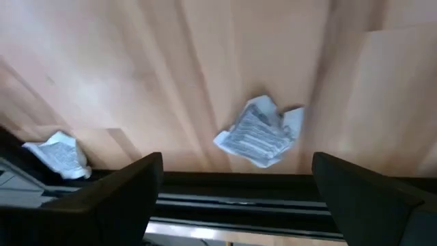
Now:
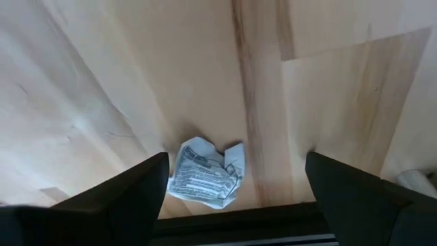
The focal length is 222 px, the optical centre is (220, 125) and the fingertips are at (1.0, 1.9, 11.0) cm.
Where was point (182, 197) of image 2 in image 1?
[232, 151]
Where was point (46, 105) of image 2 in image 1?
[134, 48]
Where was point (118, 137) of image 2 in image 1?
[191, 88]
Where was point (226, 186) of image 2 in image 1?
[276, 146]
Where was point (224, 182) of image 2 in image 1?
[276, 143]
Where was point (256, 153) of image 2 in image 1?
[312, 119]
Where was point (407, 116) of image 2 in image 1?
out of view
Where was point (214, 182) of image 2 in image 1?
[267, 141]
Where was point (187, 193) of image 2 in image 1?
[238, 149]
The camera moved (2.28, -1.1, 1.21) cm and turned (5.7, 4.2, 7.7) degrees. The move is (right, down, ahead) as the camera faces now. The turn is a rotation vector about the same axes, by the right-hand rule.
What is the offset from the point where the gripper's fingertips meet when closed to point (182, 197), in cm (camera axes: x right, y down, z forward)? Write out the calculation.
In image 1: (232, 151)
Lens distortion: small
Corrected for the turn = (232, 151) rotated by (-5.7, -4.2, -7.7) degrees = (221, 173)
Parallax in x = 221 − 182 = 39 px
Pixels from centre = 221 − 220 = 1 px
Depth = (focal length × move right − pixels from centre × move ahead) ÷ parallax = (222 × 2.28 − 1 × 1.21) ÷ 39 = (506.16 − 1.21) ÷ 39 = 504.95 ÷ 39 = 12.9 cm
Right of the camera = (x − centre x) × depth ÷ focal length = (182 − 220) × 12.9 ÷ 222 = -2.2 cm
Down from the camera = (y − centre y) × depth ÷ focal length = (197 − 125) × 12.9 ÷ 222 = 4.2 cm
Offset = (right, down, depth) − fingertips = (-2.2, 4.2, 12.9) − (1.0, 1.9, 11.0) = (-3.2, 2.3, 1.9) cm
Would closing now pinch that exact spot? no
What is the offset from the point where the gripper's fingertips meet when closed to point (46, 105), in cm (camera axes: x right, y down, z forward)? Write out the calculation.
In image 1: (134, 48)
Lens distortion: small
Corrected for the turn = (134, 48) rotated by (-5.7, -4.2, -7.7) degrees = (109, 83)
Parallax in x = 109 − 46 = 63 px
Pixels from centre = 109 − 220 = -111 px
Depth = (focal length × move right − pixels from centre × move ahead) ÷ parallax = (222 × 2.28 − (-111) × 1.21) ÷ 63 = (506.16 − (-134.31)) ÷ 63 = 640.47 ÷ 63 = 10.2 cm
Right of the camera = (x − centre x) × depth ÷ focal length = (46 − 220) × 10.2 ÷ 222 = -8.0 cm
Down from the camera = (y − centre y) × depth ÷ focal length = (105 − 125) × 10.2 ÷ 222 = -0.9 cm
Offset = (right, down, depth) − fingertips = (-8.0, -0.9, 10.2) − (1.0, 1.9, 11.0) = (-9.0, -2.8, -0.8) cm
Would closing now pinch that exact spot? no
